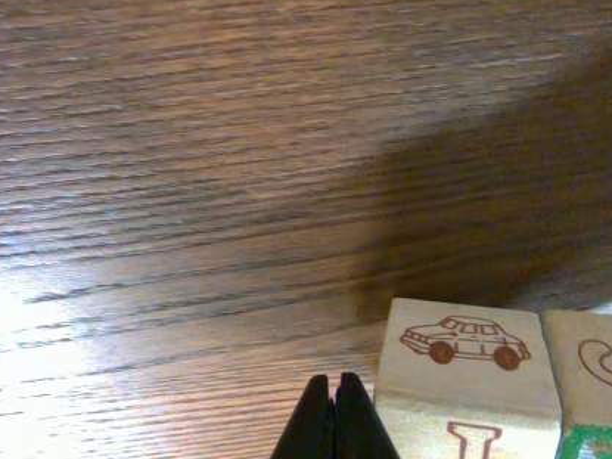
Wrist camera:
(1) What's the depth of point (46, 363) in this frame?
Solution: 10.7 cm.
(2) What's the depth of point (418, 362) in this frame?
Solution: 8.5 cm.
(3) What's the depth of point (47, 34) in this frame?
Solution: 7.8 cm.
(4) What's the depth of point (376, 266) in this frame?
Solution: 10.2 cm.
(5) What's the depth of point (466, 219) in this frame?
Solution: 9.8 cm.
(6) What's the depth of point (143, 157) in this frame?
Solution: 8.8 cm.
